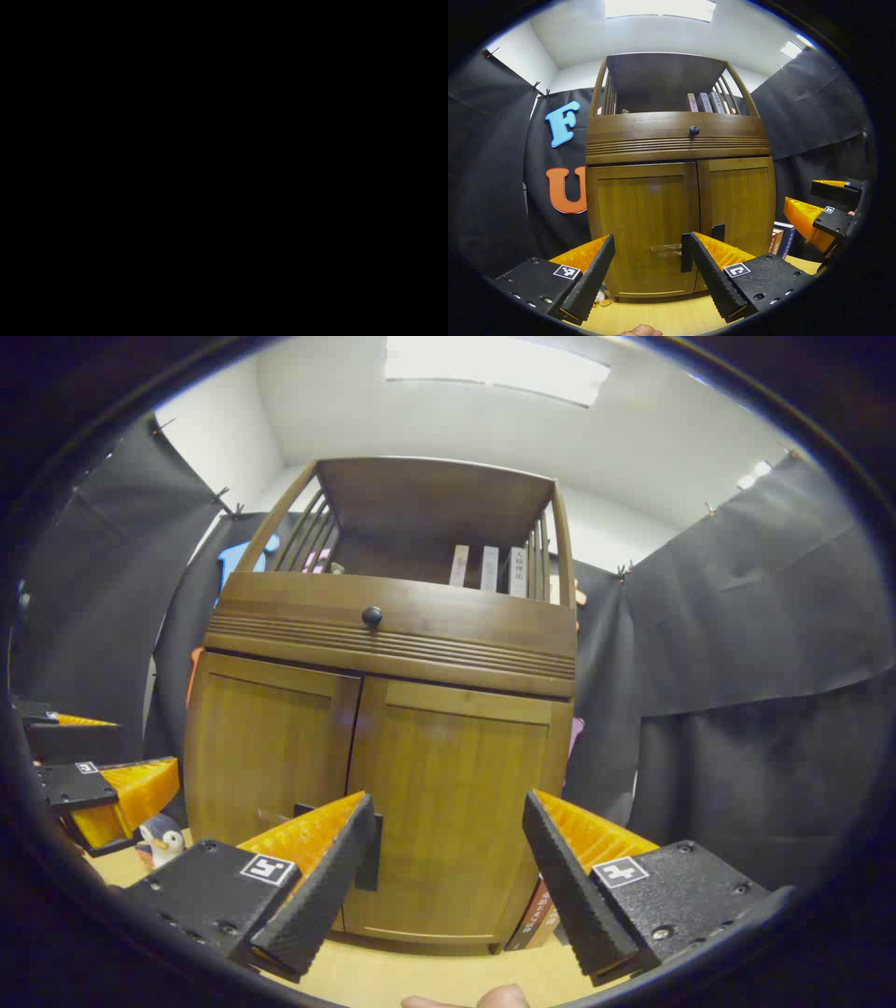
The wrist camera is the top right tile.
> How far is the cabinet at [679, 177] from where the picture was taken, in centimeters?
34.0 cm
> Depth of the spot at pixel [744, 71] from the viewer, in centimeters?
145.4 cm
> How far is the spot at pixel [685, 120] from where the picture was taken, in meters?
0.365 m
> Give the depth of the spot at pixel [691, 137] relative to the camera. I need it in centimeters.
35.9 cm
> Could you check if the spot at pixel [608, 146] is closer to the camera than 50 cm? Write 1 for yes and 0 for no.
1
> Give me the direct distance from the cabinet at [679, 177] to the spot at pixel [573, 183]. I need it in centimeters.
61.8 cm
